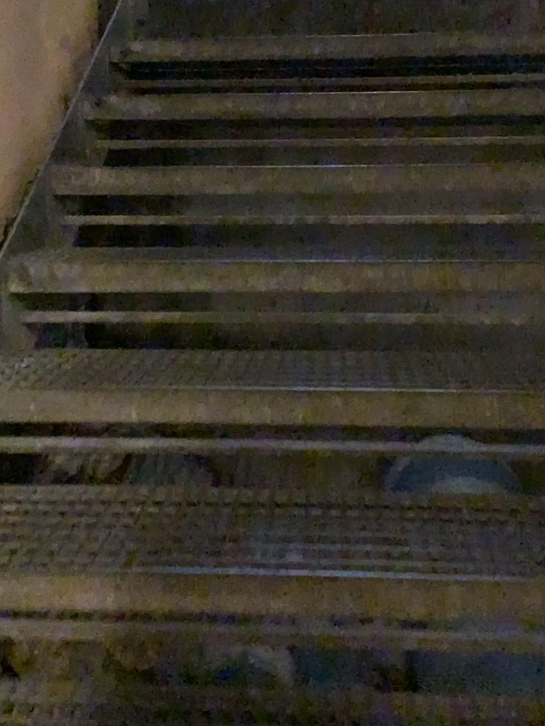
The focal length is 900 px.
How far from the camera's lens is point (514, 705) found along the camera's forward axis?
3.76 ft

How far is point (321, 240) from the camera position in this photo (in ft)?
6.25

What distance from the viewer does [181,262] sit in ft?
5.69

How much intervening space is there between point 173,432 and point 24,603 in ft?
1.18

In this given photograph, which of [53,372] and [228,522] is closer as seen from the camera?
[228,522]

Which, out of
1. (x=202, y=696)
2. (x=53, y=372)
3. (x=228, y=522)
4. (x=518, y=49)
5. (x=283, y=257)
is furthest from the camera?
(x=518, y=49)

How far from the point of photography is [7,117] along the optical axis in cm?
189

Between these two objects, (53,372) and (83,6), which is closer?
(53,372)

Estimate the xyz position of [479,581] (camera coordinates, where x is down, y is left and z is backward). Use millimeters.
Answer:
(278, -265, -1176)

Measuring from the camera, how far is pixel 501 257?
6.04 feet

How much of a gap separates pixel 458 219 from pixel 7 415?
3.26 feet

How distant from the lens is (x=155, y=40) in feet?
8.83

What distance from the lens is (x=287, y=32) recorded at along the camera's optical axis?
2752mm

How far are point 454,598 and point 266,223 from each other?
100cm

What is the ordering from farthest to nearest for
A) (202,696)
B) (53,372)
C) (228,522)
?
(53,372), (228,522), (202,696)

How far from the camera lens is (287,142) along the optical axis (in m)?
2.11

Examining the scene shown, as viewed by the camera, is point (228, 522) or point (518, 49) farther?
point (518, 49)

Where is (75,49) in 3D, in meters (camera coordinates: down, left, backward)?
(-0.86, 0.54, -2.43)

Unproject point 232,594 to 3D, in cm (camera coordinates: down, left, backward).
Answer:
(29, 5, -118)

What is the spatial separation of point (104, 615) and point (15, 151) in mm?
1107

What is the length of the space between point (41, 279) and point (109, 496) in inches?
19.4

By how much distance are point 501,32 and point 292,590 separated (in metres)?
2.00

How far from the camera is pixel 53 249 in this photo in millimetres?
1797
